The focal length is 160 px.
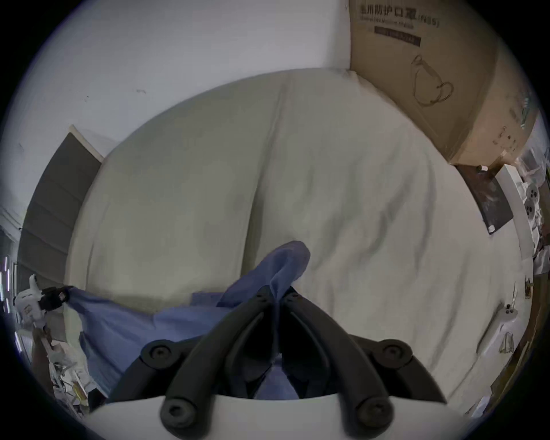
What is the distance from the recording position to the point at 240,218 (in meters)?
0.21

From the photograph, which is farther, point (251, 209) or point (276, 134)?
point (276, 134)

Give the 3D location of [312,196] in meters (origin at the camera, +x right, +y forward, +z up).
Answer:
(0.048, 0.202, 0.031)

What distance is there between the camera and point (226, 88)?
461 mm

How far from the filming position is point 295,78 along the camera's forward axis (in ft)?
1.31

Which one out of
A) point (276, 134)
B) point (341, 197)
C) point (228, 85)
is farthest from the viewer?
point (228, 85)

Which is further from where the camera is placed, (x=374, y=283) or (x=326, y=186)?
(x=326, y=186)

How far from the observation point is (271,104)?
32.4 centimetres

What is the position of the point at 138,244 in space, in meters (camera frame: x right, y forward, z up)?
(-0.249, 0.226, -0.043)

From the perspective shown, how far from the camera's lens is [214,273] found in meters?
0.18

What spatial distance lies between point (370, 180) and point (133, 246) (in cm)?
41.5

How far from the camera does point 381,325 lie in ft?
0.41

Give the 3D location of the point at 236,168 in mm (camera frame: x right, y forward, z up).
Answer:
(-61, 246, 82)

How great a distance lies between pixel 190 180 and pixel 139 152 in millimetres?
367

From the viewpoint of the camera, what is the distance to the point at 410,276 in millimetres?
139

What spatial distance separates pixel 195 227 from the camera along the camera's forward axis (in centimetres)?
21.5

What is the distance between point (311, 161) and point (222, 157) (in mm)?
155

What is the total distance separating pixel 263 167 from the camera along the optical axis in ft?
0.78

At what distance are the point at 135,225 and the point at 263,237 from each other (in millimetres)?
268

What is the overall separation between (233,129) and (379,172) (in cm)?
29.0

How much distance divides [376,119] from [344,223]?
26.2 cm

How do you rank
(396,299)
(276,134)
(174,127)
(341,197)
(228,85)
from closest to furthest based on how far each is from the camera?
1. (396,299)
2. (341,197)
3. (276,134)
4. (174,127)
5. (228,85)

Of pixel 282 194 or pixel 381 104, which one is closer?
pixel 282 194
